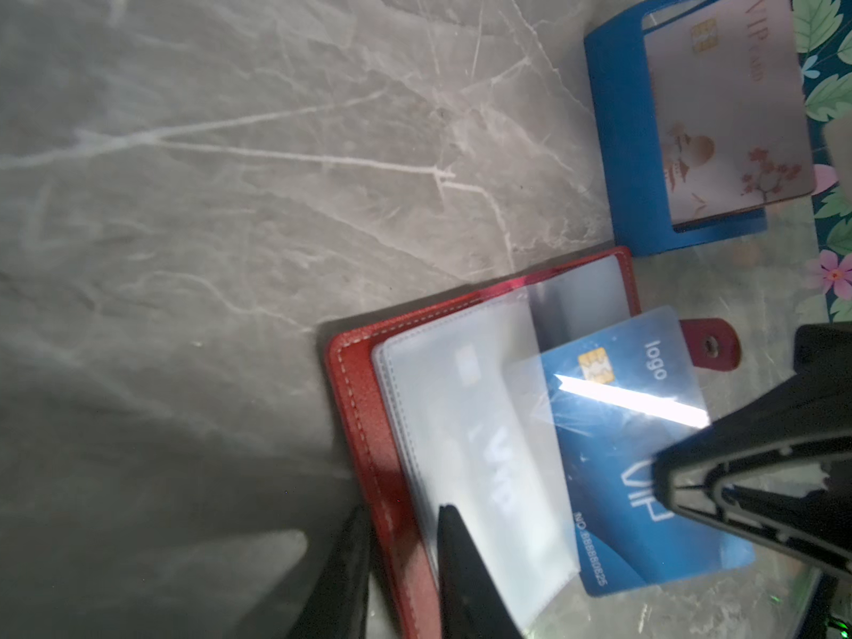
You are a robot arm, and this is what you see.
A person stands in front of the camera, facing it. Which of their hands, left or right, is nearer to the pale pink card seen at (729, 111)?
Left.
As a diptych made by cutting this image in two, which panel omits the blue card seen at (619, 531), right or left?
Left.
If the pale pink card seen at (729, 111) stays put and the VIP card seen at (496, 470) is nudged so they touch, which way is the VIP card seen at (496, 470) nudged, right or left, as the camera sees it?
Right.
From the wrist camera's view, which side of the blue card seen at (619, 531) faces toward the gripper: right or left?
Left.
Suppose the small blue stand seen at (624, 165) gets flicked horizontally so it leaves the picture as soon as possible. Does it go right or left?
Right.
If a horizontal line sweeps up the photo from its bottom edge, which would it touch first, the VIP card seen at (496, 470) or the pale pink card seen at (729, 111)?
The VIP card.
